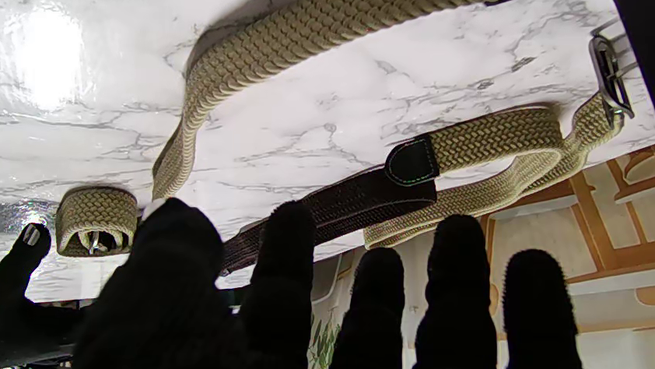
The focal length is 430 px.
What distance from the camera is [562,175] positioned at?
36.2 centimetres

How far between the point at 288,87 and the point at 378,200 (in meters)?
0.17

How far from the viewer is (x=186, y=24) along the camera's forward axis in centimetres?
17.9

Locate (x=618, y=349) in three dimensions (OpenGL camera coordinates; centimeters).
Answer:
(34.8, -19.6, -47.7)

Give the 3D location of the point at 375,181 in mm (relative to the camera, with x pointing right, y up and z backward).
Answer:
(43, 2, -374)

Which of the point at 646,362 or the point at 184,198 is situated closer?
the point at 184,198

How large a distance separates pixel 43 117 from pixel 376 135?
0.650 ft

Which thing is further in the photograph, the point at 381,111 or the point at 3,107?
the point at 381,111

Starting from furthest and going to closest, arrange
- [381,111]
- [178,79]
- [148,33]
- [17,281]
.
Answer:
[17,281] > [381,111] > [178,79] > [148,33]

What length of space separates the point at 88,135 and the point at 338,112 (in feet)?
0.48

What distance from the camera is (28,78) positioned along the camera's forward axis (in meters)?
0.20

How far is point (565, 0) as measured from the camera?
19.1 centimetres

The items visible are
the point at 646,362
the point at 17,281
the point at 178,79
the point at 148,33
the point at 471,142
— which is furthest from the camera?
the point at 646,362

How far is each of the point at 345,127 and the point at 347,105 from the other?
3.0cm

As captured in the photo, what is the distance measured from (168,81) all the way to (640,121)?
36.8 cm

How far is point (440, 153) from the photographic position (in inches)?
12.17

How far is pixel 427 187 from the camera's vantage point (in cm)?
37.5

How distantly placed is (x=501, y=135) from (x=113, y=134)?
0.818 feet

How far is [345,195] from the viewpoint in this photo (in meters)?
0.39

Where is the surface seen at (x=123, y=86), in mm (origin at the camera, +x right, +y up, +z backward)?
(-99, 47, -214)

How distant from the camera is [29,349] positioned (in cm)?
35.5

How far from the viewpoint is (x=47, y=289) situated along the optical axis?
2.411 ft

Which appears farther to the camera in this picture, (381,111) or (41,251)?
(41,251)
